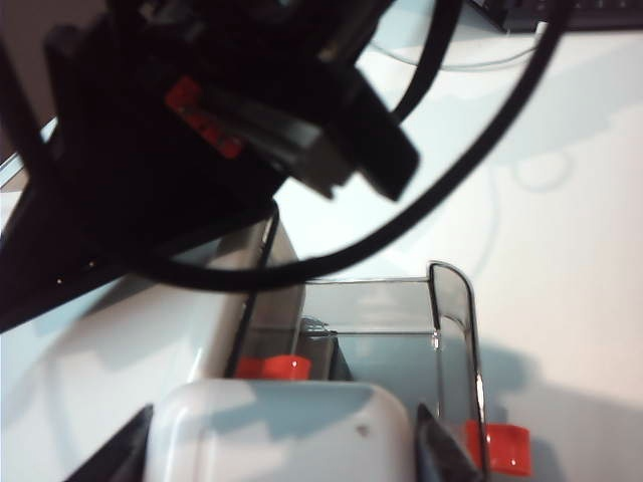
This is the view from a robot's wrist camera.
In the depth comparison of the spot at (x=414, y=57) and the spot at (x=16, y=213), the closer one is the spot at (x=16, y=213).
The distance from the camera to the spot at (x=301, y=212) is 362 mm.
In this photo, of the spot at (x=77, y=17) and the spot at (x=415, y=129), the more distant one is the spot at (x=77, y=17).
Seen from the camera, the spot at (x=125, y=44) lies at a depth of 91 mm.
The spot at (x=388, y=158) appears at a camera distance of 73 mm.
